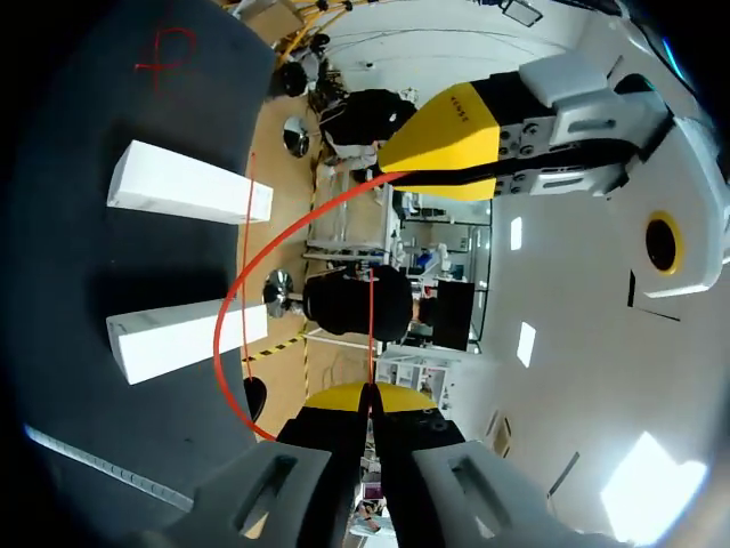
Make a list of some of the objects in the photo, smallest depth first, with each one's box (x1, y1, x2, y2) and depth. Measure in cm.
- round metal stool: [283, 116, 310, 158]; 160.0 cm
- round metal stool: [262, 269, 293, 319]; 173.6 cm
- white shelf: [375, 360, 449, 410]; 427.6 cm

